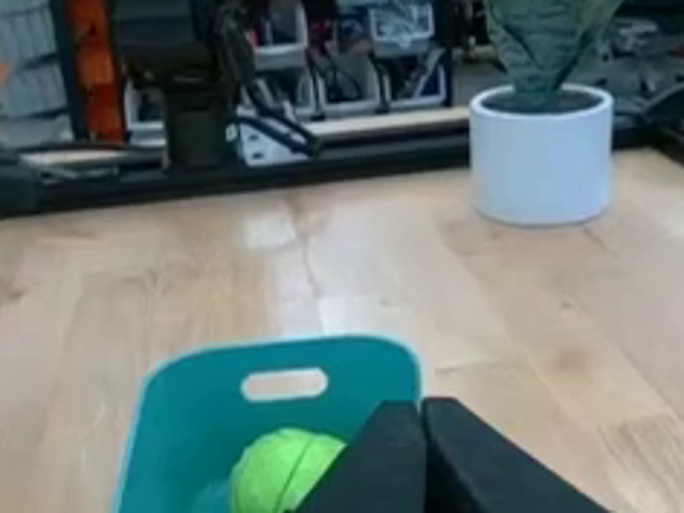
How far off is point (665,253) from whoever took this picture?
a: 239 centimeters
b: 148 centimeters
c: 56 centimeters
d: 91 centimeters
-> c
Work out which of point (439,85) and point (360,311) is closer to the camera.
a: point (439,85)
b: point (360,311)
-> b
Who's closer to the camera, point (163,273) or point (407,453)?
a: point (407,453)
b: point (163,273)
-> a
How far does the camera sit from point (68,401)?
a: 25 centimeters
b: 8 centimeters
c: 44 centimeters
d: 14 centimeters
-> c
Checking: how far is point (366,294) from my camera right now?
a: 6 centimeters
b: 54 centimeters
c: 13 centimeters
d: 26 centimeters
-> b
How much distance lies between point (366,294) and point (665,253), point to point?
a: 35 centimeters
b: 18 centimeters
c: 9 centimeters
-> b
